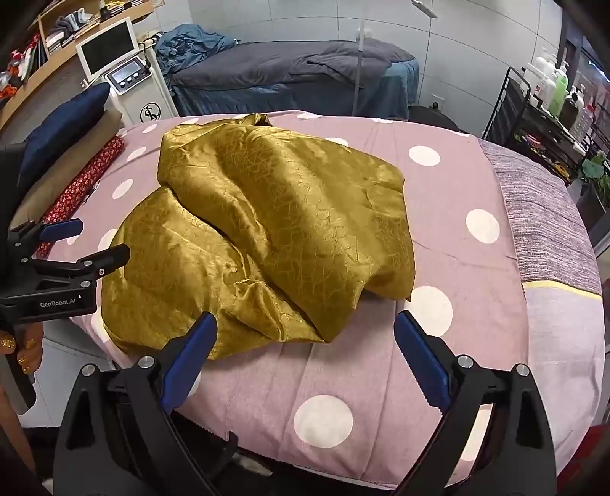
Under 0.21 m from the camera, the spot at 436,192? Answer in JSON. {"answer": false}
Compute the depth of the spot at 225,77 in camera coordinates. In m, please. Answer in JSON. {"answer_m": 1.040}
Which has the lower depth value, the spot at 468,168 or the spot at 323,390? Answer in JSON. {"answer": "spot at 323,390"}
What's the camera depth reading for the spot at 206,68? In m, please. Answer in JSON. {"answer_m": 1.101}
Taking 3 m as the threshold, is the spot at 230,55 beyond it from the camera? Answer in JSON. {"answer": false}
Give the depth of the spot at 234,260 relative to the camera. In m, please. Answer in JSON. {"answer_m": 0.289}
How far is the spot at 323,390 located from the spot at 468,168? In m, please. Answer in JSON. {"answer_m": 0.469}
